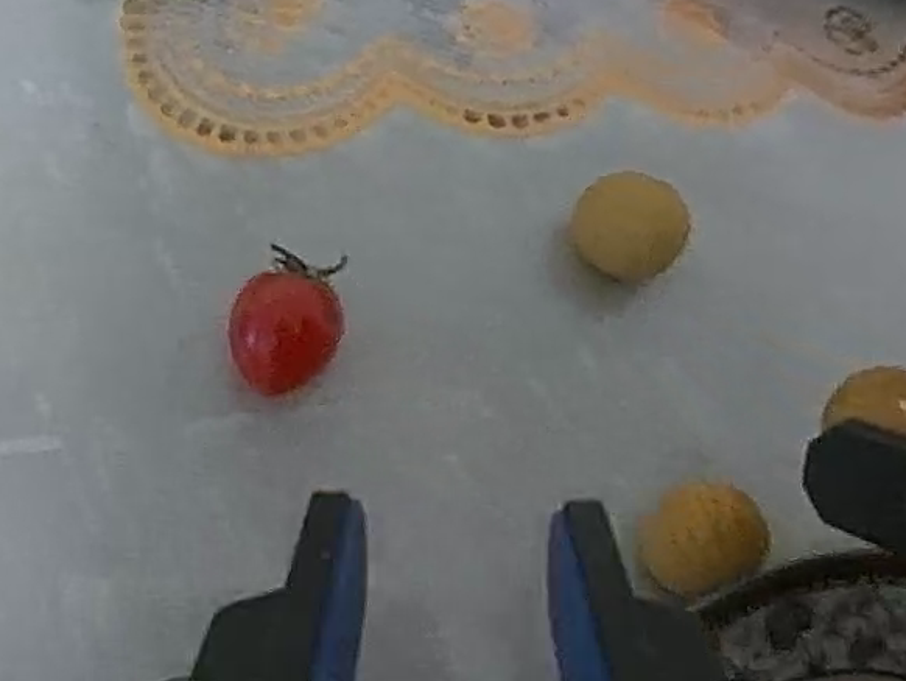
**Moving the cherry tomato at (x=282, y=323) toward the rough tan longan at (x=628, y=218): is that a move to the left or to the right in this view?
A: left
B: right**
B

**The cherry tomato at (x=282, y=323) narrower than 0.3 inches?
A: Yes
B: No**
B

**For moving the rough tan longan to the cherry tomato at (x=282, y=323), state the direction in the image: up or down.
A: up
B: down**
B

